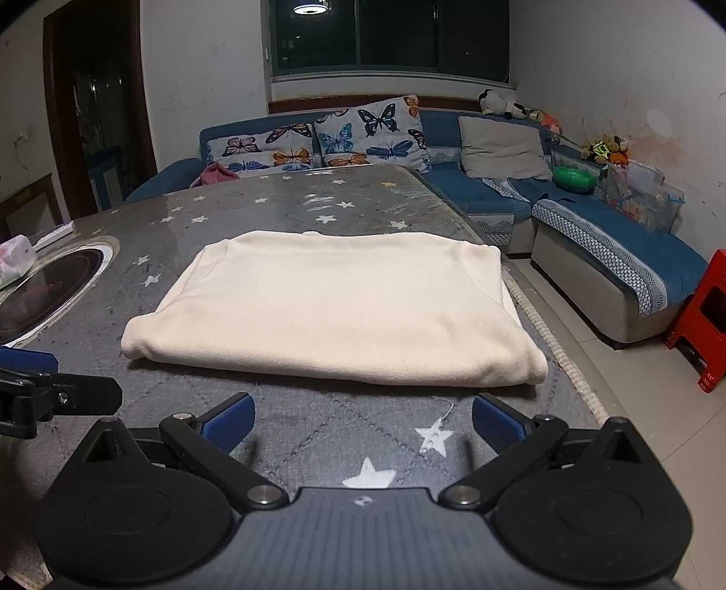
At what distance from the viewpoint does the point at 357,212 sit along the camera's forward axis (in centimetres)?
42.3

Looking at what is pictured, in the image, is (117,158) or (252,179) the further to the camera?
(117,158)

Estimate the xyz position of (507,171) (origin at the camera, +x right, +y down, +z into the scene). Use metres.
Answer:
(0.881, -0.865, 1.784)

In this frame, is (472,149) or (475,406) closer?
(475,406)

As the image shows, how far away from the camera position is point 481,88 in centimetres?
225.7

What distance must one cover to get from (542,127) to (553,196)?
86.7 cm

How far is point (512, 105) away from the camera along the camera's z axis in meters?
1.862

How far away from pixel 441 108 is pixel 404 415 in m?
2.483

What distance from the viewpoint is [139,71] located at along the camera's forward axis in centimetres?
134.1

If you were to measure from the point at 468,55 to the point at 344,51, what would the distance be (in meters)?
1.111

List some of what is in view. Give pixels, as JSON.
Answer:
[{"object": "red stool", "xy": [708, 317]}]

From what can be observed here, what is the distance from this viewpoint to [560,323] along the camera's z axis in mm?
239

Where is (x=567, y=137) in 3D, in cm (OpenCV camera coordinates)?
(152.5, -131.3, 191.1)

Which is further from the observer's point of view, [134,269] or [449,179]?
[449,179]

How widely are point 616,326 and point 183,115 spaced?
2.578 meters

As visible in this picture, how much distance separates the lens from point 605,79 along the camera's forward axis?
1.347 meters

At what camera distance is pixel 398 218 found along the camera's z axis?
0.401 m

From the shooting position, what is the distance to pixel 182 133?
1.694m
